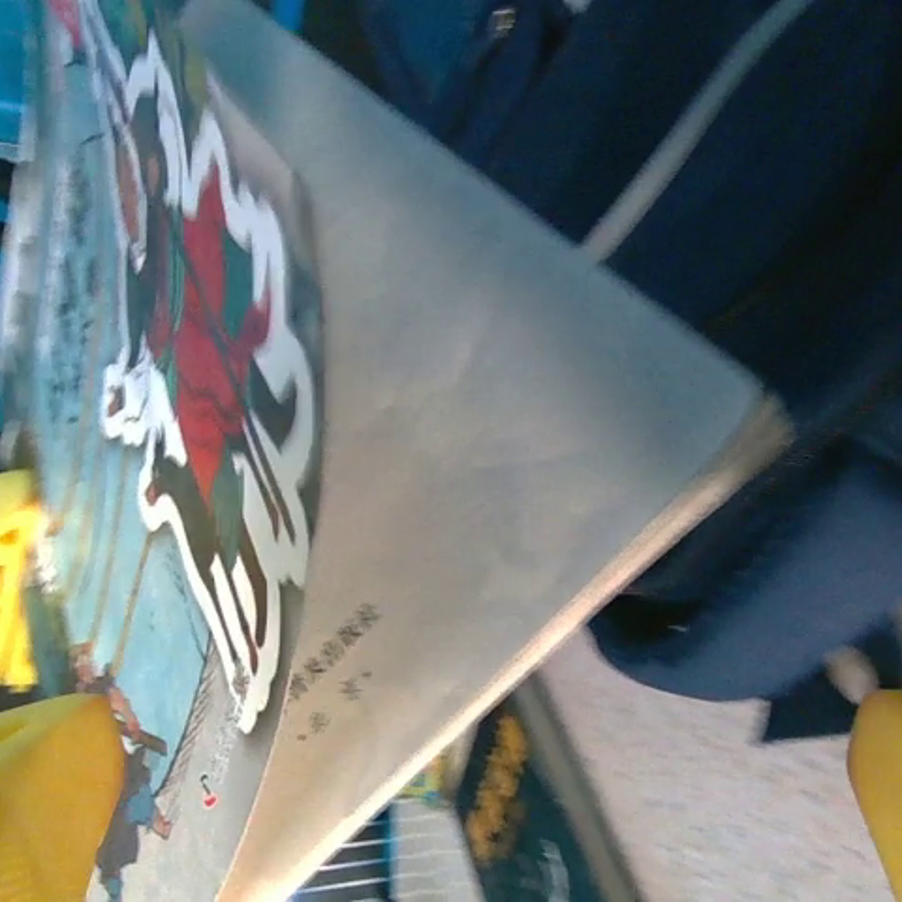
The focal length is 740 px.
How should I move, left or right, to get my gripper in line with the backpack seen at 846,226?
That's right.

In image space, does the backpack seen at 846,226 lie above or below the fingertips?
In the photo, the backpack seen at 846,226 is above the fingertips.

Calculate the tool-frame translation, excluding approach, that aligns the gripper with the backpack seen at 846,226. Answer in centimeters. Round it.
Go 9 cm to the right and 5 cm up.

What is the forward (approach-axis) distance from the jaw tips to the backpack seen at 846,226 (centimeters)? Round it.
I'd say 11 cm.

